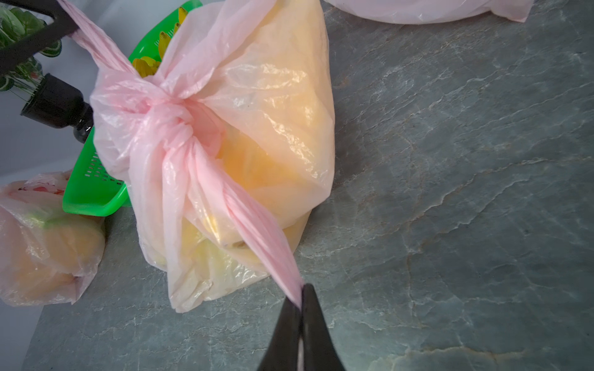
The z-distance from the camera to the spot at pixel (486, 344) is 14 cm.
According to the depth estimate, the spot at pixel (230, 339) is 23 cm from the camera.
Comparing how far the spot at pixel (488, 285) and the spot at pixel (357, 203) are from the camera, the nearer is the spot at pixel (488, 285).
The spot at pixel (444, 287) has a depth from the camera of 16 cm.
